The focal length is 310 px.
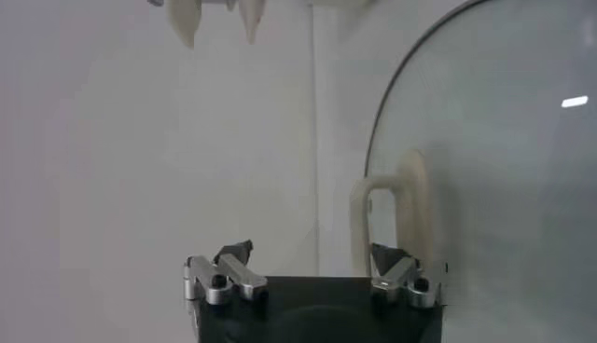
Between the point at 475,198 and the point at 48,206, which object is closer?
the point at 475,198

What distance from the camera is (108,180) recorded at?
52.5cm

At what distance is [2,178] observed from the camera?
0.502m

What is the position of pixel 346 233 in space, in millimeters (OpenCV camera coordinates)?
(64, 84, 425)

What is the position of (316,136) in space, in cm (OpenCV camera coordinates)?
(3.0, -6.6, 55.9)

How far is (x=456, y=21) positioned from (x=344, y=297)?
188 millimetres

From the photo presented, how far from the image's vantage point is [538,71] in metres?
0.150

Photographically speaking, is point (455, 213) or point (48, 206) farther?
point (48, 206)

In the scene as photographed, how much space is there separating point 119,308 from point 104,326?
0.127 ft

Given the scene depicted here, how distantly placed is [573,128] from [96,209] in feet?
2.018

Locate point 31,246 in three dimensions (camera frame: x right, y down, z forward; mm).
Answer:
(-449, 123, 507)

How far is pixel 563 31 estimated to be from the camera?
138 mm

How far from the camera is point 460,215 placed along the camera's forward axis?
0.207m

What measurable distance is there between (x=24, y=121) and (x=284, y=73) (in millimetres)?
446

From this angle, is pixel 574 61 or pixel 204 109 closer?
pixel 574 61

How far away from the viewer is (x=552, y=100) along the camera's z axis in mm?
144

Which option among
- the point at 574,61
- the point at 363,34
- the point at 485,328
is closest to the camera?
the point at 574,61

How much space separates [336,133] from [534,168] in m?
0.310

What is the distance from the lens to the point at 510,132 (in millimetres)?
167

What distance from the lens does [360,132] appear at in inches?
14.42

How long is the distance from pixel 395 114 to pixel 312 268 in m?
0.383

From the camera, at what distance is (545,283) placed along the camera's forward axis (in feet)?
0.497

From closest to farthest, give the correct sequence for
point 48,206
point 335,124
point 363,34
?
point 363,34
point 335,124
point 48,206
